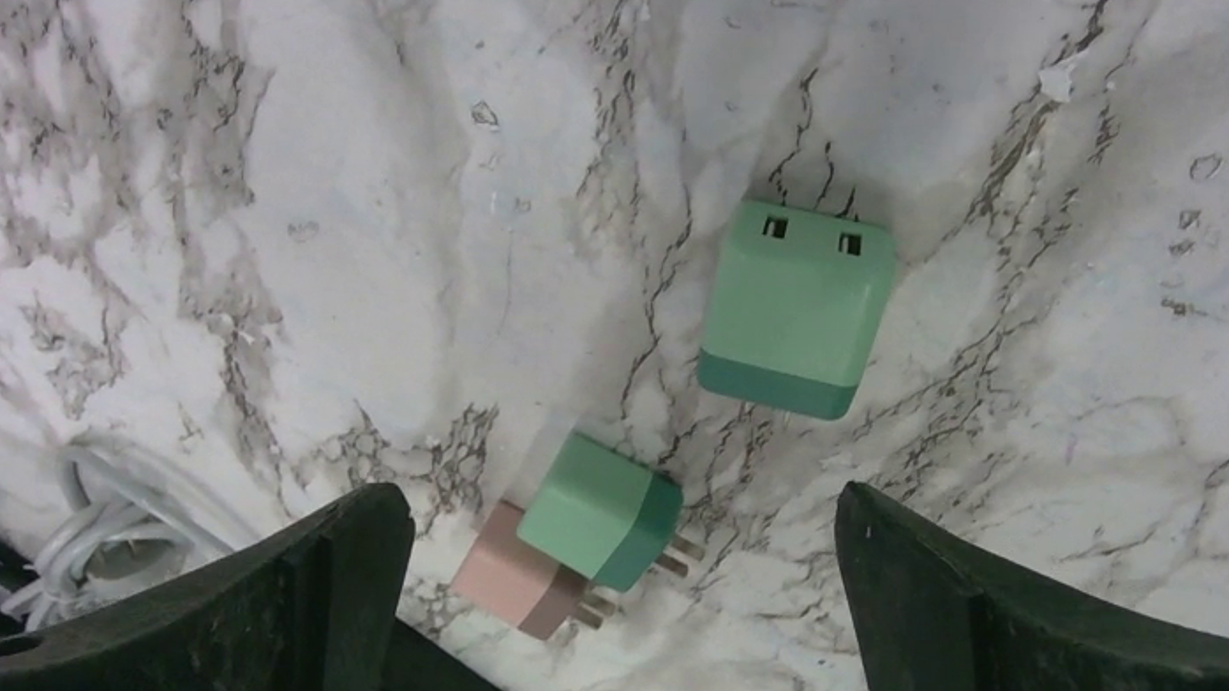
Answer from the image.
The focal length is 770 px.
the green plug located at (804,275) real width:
0.040 m
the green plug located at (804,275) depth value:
0.176 m
